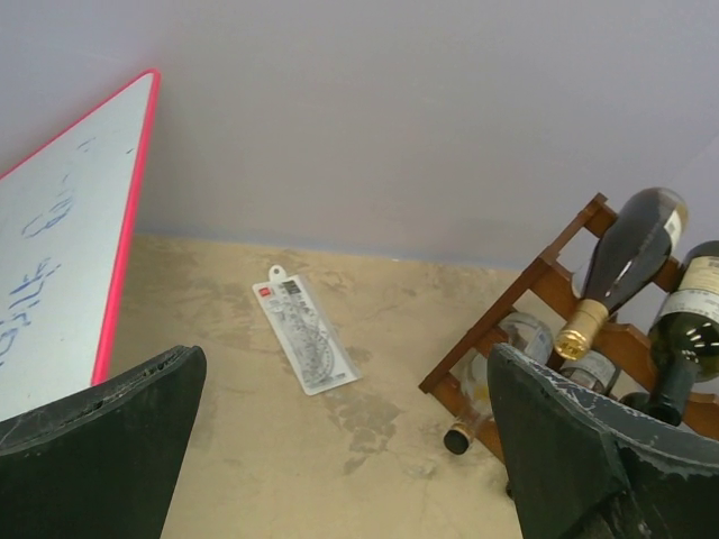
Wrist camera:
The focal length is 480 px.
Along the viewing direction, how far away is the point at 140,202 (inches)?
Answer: ~24.0 inches.
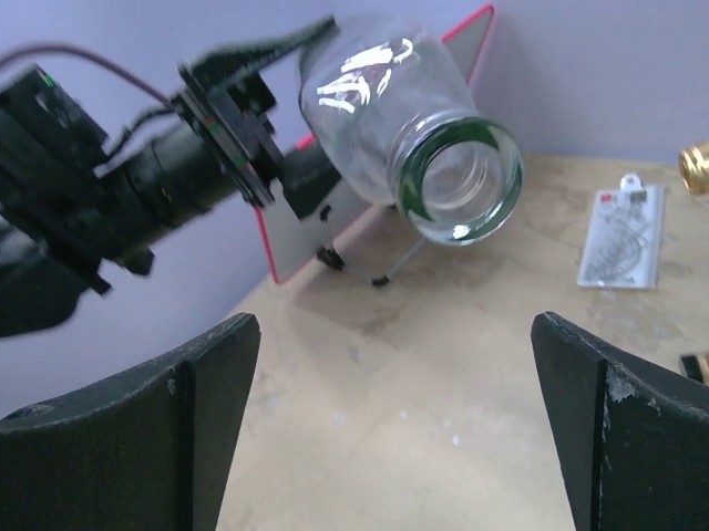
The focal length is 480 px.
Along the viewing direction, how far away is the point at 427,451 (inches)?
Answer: ~19.0 inches.
